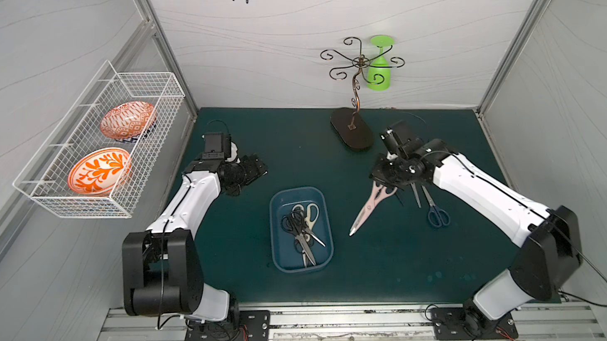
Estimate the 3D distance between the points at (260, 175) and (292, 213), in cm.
19.1
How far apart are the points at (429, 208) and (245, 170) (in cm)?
57.4
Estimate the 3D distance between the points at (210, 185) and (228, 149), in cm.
15.8
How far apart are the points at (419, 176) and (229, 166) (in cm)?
41.4
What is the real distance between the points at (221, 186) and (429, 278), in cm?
60.6
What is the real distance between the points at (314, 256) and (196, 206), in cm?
42.7
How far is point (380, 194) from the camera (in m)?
0.838
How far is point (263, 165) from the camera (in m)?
0.827
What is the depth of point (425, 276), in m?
0.836
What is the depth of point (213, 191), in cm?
60.5
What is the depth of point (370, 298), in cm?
79.8
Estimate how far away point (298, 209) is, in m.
0.947
